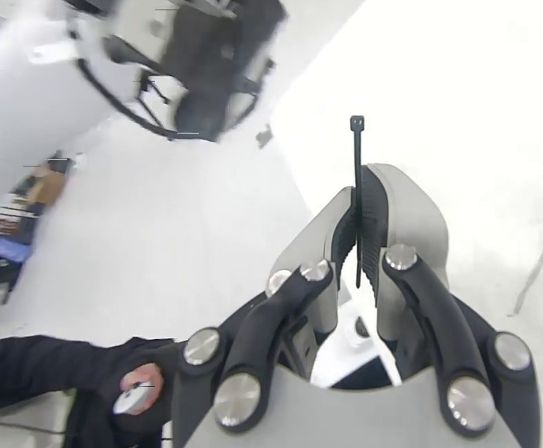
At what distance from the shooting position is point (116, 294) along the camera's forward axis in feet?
8.630

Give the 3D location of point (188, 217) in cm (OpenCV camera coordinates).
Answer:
(-47.8, -6.0, 213.5)

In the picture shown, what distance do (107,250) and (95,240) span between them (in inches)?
14.42

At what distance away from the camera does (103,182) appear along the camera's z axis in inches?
140.45

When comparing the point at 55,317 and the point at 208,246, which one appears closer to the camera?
the point at 208,246

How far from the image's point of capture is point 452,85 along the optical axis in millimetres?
288

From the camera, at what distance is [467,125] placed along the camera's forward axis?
0.268 meters

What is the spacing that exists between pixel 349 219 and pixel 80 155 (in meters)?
4.984

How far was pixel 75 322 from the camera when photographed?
3063 mm

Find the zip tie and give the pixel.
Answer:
[358,148]

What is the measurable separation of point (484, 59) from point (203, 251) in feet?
5.825

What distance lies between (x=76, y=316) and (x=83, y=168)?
6.239 feet

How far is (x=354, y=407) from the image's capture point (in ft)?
0.203

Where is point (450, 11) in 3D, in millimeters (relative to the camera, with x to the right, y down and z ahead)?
(215, -263, 302)

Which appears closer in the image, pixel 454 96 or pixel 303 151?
pixel 454 96

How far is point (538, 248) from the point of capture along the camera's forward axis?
0.209 m

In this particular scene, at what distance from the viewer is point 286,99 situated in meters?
0.511

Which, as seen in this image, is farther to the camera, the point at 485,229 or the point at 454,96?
the point at 454,96
